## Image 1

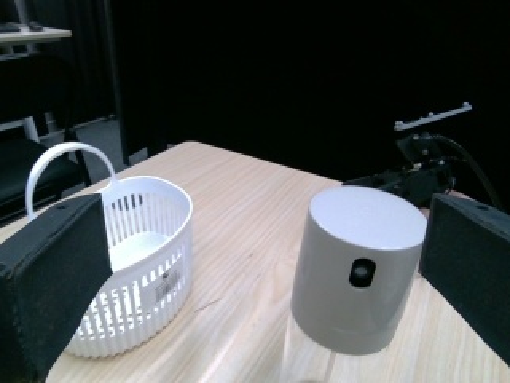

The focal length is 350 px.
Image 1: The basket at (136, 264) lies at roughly 9.9 in from the camera.
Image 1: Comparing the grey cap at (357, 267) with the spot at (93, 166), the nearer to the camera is the grey cap at (357, 267).
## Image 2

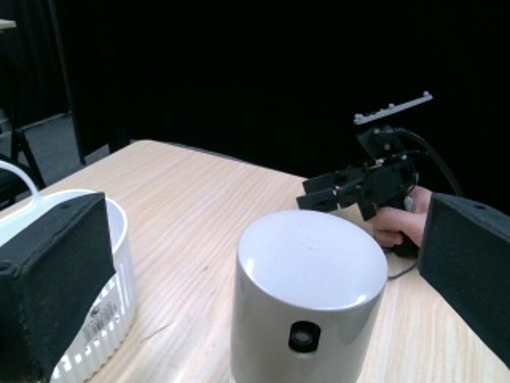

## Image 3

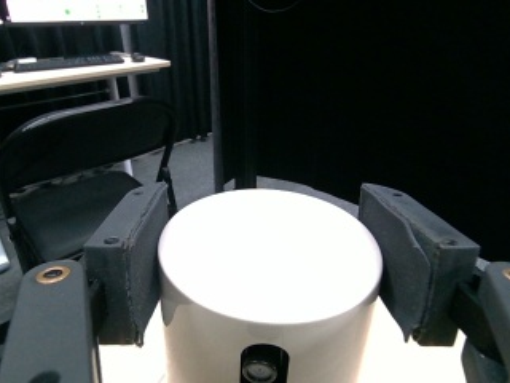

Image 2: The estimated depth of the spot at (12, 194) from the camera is 36.7 in.
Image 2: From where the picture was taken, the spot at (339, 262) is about 5.0 in away.
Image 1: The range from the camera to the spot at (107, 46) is 95.3 in.
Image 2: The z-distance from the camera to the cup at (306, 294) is 4.5 in.
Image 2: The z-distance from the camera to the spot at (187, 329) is 12.2 in.
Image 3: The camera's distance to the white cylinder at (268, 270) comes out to 2.7 in.
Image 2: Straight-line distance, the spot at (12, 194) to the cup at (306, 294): 42.5 in.
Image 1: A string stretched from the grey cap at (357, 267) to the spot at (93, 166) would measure 81.9 in.
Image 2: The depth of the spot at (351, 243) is 5.4 in.
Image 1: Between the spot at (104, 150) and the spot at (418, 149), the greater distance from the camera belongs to the spot at (104, 150).
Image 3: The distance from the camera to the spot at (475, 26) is 36.1 in.
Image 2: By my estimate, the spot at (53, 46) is 87.4 in from the camera.
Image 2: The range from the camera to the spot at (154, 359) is 11.1 in.
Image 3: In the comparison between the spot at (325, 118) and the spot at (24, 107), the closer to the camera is the spot at (325, 118).
